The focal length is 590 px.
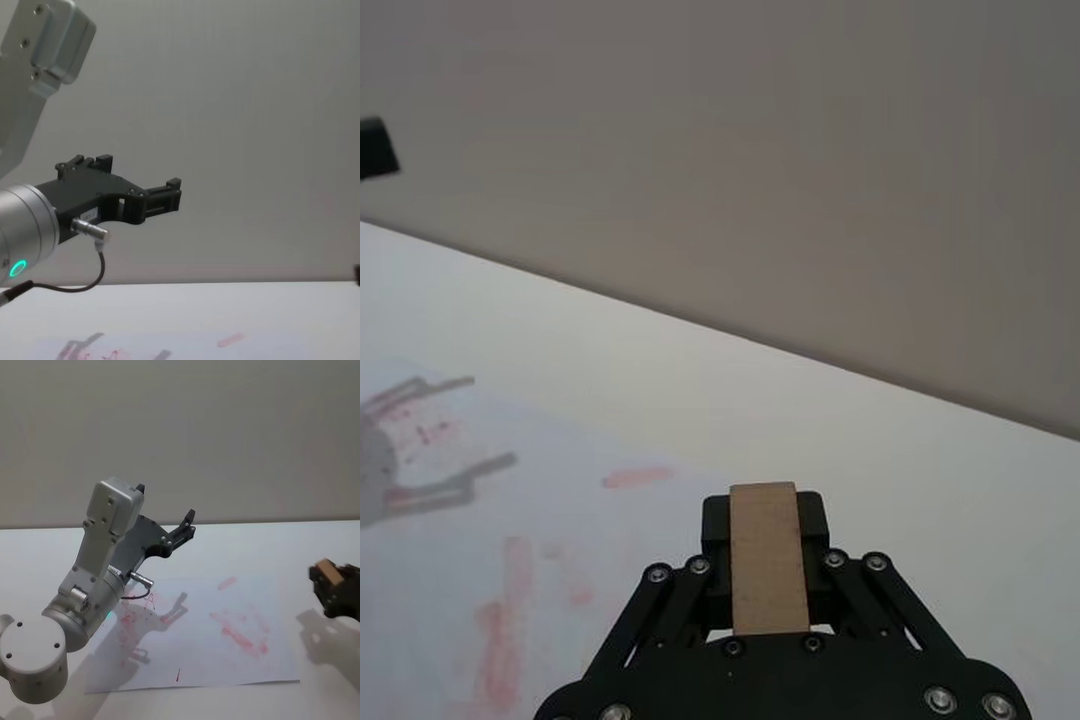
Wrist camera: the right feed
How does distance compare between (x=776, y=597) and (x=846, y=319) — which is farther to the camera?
(x=846, y=319)

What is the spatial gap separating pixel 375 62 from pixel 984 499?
0.56 metres

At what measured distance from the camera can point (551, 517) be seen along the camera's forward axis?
0.32m

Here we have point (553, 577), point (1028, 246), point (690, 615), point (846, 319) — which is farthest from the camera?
point (846, 319)

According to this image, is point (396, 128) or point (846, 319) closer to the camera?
point (846, 319)

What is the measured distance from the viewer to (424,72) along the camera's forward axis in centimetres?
47.7

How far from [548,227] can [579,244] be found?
34 mm

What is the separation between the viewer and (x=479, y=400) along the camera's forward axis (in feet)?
1.27

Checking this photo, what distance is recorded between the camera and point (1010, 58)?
0.30m

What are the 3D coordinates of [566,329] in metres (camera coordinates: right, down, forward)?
(-0.115, -0.023, 0.449)

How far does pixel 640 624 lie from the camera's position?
127 millimetres

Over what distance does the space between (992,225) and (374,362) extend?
0.42 meters

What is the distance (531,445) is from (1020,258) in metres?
0.32

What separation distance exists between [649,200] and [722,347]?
12.7 cm

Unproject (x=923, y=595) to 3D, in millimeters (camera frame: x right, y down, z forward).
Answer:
(102, 118, 290)

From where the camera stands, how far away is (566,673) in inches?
10.36

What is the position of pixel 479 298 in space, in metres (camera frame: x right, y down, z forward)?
(-0.190, -0.048, 0.477)

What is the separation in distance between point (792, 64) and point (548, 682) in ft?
1.17

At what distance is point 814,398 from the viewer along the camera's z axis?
39.9 cm

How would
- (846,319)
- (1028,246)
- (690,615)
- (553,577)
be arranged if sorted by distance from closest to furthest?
(690,615), (553,577), (1028,246), (846,319)

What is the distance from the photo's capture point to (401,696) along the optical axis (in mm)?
259

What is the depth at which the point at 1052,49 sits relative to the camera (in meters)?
0.29

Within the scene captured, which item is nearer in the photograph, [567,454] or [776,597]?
[776,597]
